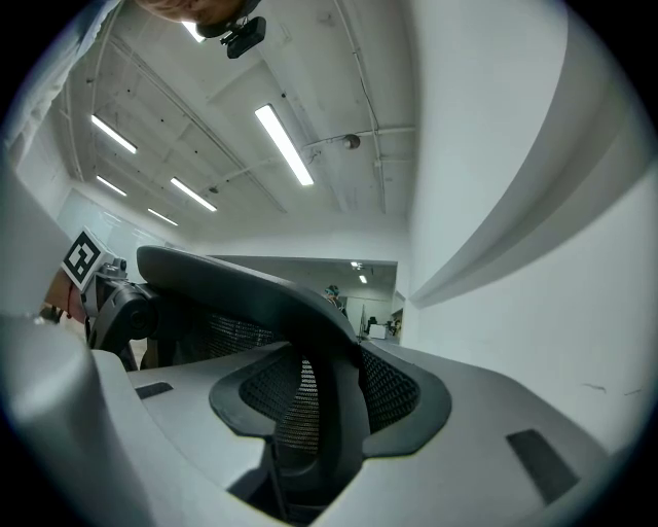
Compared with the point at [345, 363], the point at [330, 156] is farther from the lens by 1.9 m.
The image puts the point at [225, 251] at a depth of 4.3 m.
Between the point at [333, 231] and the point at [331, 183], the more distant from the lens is the point at [333, 231].
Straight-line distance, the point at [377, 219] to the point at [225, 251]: 4.5 m.
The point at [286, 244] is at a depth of 3.5 m.
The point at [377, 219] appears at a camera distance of 3.0 m.
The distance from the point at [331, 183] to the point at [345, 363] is 2.9 m.
